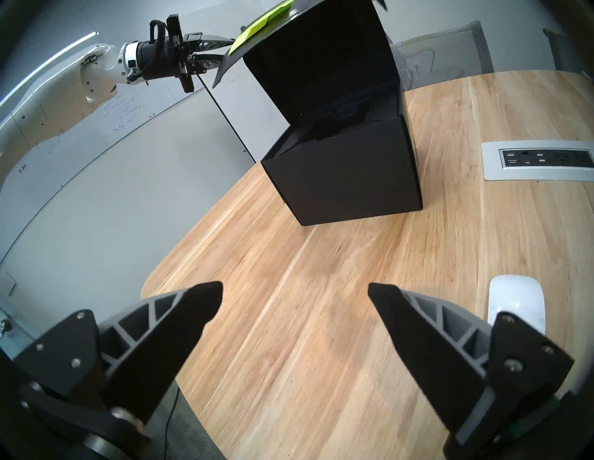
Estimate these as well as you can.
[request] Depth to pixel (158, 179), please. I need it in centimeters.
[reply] Approx. 175.1 cm
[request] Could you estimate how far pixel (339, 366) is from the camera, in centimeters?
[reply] Approx. 23.1 cm
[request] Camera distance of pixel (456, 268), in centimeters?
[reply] Approx. 24.4 cm
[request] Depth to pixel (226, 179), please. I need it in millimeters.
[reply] Approx. 2183 mm
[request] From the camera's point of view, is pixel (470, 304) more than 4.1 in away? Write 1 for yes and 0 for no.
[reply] 1
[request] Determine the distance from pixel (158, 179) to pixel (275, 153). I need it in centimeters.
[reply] Approx. 174.7 cm
